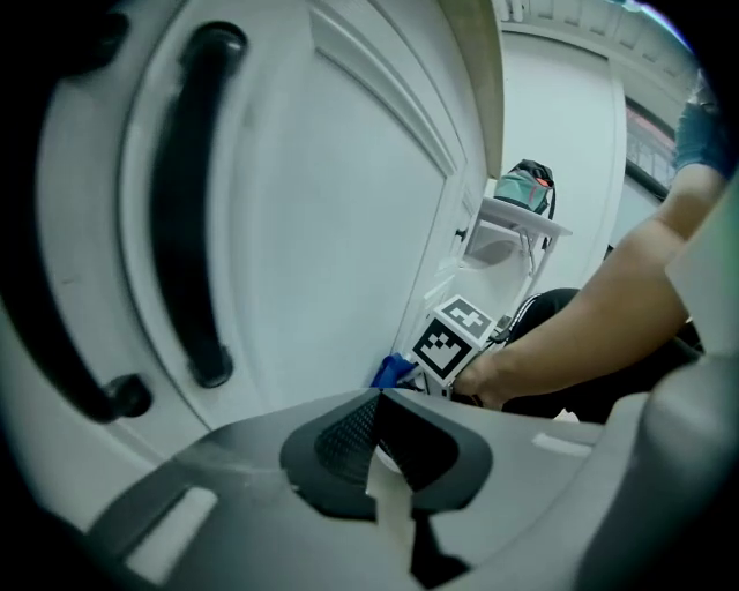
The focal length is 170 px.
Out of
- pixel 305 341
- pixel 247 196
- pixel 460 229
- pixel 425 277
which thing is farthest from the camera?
pixel 460 229

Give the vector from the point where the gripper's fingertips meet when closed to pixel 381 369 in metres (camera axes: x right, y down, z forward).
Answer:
(0.002, 0.060, 0.161)

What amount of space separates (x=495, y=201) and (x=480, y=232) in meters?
0.52

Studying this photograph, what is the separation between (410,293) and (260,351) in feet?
0.66

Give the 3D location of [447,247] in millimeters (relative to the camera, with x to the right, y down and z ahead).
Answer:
(140, -102, 319)

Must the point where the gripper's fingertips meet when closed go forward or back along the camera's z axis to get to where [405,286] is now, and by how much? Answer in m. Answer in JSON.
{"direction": "forward", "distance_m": 0.108}

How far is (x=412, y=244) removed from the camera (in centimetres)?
18.0

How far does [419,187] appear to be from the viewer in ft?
0.46

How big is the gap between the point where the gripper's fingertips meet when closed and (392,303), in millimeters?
106

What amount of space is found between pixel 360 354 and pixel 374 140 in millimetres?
189

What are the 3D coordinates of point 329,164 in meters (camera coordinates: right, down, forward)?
(-0.021, -0.062, 0.067)

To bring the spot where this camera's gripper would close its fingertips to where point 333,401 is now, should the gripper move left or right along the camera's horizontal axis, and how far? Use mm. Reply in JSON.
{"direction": "left", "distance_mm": 31}

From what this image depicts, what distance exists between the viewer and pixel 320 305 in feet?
0.35

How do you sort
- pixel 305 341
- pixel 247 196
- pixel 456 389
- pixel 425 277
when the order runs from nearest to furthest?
pixel 247 196 < pixel 305 341 < pixel 456 389 < pixel 425 277

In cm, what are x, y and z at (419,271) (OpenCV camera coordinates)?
(5.9, -3.8, 22.9)

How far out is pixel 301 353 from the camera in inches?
4.24

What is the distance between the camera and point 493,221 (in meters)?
0.85

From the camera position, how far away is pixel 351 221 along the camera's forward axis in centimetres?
9.6

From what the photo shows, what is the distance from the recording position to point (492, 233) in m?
1.04

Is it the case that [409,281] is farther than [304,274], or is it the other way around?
[409,281]

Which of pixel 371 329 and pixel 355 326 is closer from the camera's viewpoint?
pixel 355 326

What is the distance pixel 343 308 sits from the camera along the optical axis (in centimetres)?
12.8

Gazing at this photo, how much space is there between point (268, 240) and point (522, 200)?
3.587 feet

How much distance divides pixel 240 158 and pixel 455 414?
129 millimetres

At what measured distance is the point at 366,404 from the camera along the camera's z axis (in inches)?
3.37

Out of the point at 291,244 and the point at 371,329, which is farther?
the point at 371,329

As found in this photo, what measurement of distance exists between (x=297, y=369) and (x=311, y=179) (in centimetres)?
11.3
